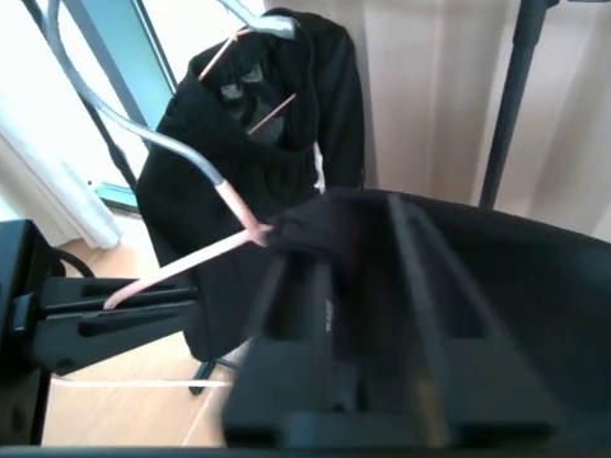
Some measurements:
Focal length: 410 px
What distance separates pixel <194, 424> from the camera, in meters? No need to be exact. 1.31
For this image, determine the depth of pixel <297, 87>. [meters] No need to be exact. 0.65
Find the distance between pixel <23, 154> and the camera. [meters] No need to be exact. 1.61
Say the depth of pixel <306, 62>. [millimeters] 647
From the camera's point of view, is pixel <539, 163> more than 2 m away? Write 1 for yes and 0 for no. 0
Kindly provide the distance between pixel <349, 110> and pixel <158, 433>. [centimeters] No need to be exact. 116
